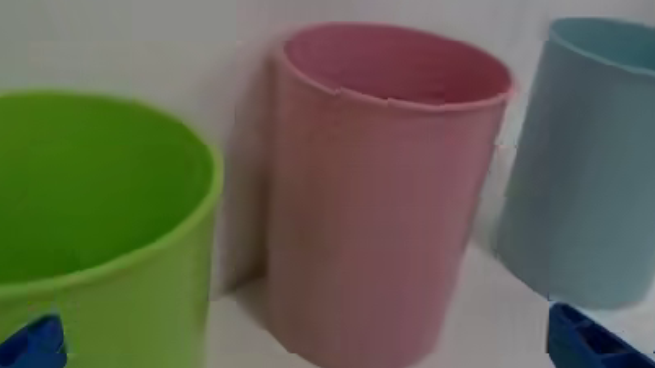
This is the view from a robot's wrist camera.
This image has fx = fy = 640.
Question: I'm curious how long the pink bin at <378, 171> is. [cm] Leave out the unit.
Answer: 26.6

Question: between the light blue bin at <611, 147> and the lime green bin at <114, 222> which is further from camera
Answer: light blue bin

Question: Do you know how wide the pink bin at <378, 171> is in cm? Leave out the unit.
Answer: 14.5

